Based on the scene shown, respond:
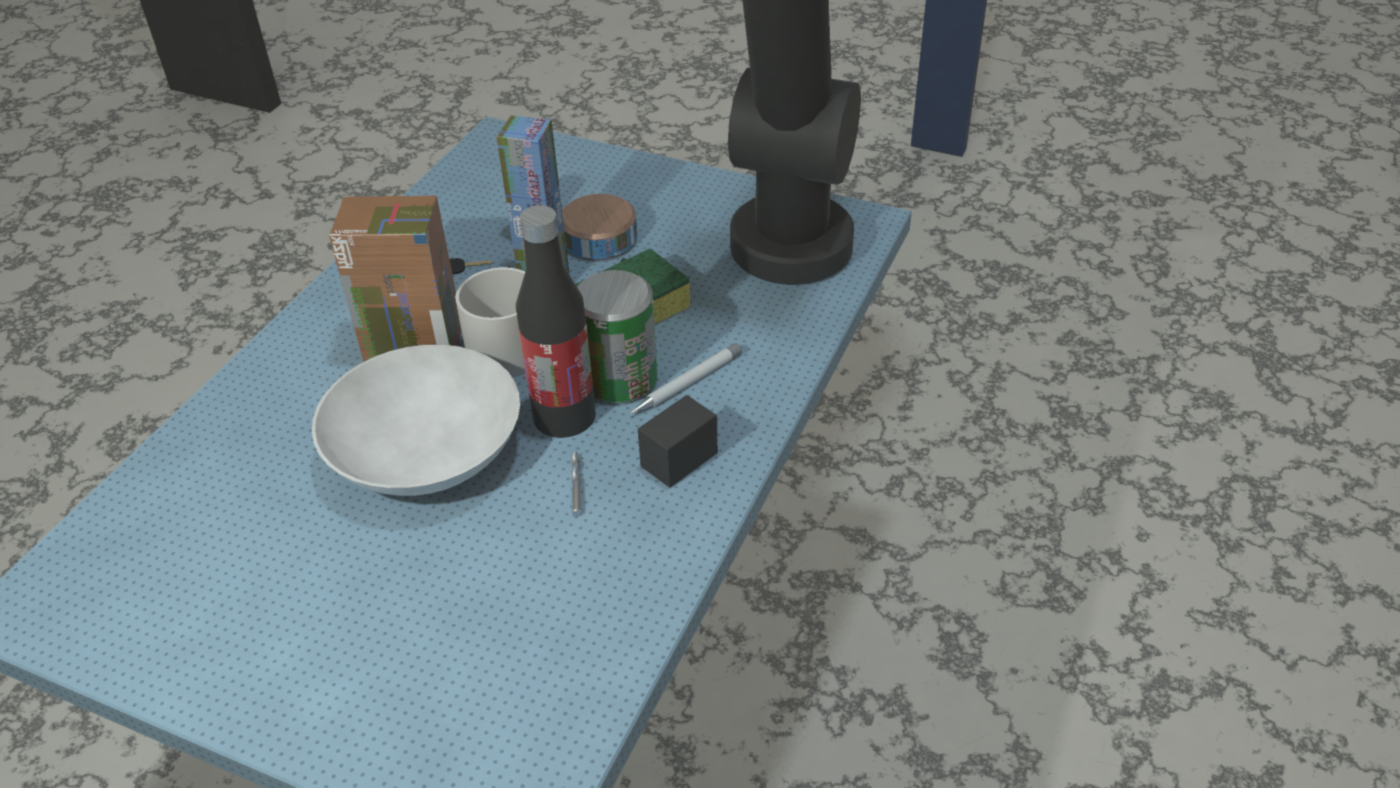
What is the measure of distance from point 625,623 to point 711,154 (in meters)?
1.822

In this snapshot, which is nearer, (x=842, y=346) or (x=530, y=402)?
(x=530, y=402)

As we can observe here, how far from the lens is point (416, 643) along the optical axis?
1024 millimetres

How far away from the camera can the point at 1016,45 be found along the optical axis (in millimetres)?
3032

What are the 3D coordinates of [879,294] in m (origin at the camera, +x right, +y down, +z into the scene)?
(0.333, -0.184, 2.354)

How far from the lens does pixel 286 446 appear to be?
46.92 inches

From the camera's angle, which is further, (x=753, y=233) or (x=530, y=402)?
(x=753, y=233)

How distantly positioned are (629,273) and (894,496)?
917mm

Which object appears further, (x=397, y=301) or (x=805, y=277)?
(x=805, y=277)

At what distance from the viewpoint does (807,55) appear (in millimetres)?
1162

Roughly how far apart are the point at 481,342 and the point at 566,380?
128mm

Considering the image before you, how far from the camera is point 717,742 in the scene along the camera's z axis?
1676 mm

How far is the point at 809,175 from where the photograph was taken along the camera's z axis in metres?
1.276

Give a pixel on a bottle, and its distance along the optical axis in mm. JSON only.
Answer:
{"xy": [553, 332], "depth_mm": 1104}

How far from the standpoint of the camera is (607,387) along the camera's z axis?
47.51 inches

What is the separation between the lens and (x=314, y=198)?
2.627m

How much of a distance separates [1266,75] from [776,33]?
2187 mm

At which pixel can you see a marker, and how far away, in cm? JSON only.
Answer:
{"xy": [689, 377], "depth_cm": 123.2}

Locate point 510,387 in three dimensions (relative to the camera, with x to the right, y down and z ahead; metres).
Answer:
(-0.175, -0.006, 1.176)
